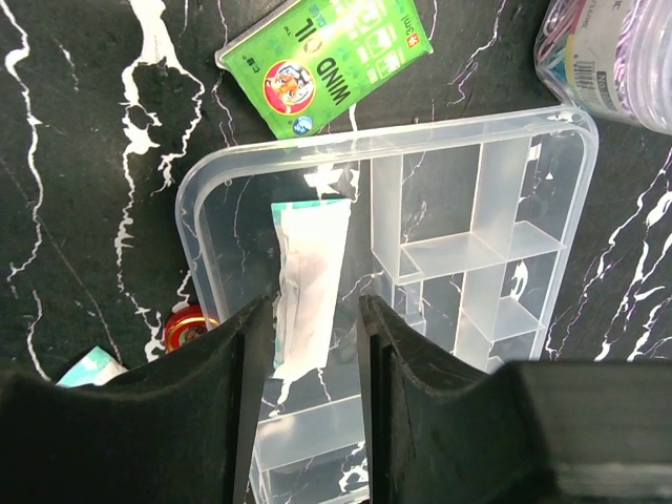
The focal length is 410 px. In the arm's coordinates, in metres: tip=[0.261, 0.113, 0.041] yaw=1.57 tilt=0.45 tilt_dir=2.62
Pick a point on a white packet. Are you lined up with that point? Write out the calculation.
White packet: at (311, 228)
Spot straight below the gripper: (304, 277)
Offset right in the image ≈ 0.003 m
Offset up in the image ≈ 0.021 m
Image right, in the arm's axes = (cos(yaw), sin(yaw)) = (cos(1.57), sin(1.57)) = (0.001, 1.000)
Image up, in the arm's axes = (-sin(yaw), cos(yaw)) = (-1.000, 0.001)
Move = offset right * image right + offset up * image up = 0.003 * (0.001, 1.000) + 0.021 * (-1.000, 0.001) = (-0.021, 0.003) m
Target = tip + move = (0.261, 0.113) + (-0.021, 0.003) = (0.240, 0.116) m
Length of the move = sqrt((-0.021)^2 + 0.003^2) = 0.021 m
Lined up (within 0.02 m)? 0.021 >= 0.02, so no
